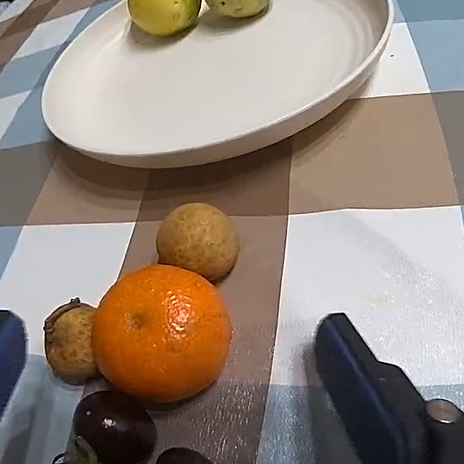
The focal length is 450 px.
What's the orange near <162, 328>'s width?
41 millimeters.
Let me know the depth of the orange near <162, 328>.
122 millimeters.
